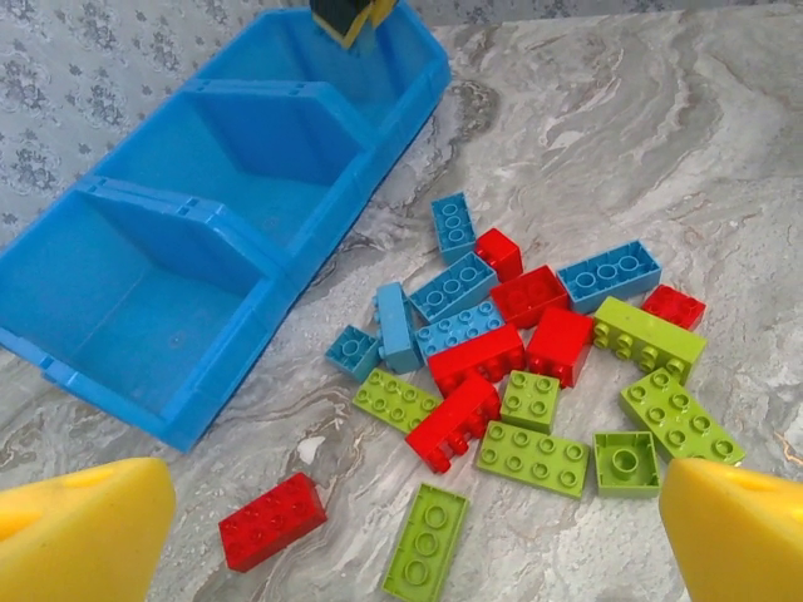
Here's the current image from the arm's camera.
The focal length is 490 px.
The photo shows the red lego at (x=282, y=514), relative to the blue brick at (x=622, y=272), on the left.
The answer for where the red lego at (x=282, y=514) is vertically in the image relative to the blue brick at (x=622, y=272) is down.
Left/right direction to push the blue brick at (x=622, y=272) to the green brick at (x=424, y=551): left.
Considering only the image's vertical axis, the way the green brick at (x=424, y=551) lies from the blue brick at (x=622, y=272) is down.
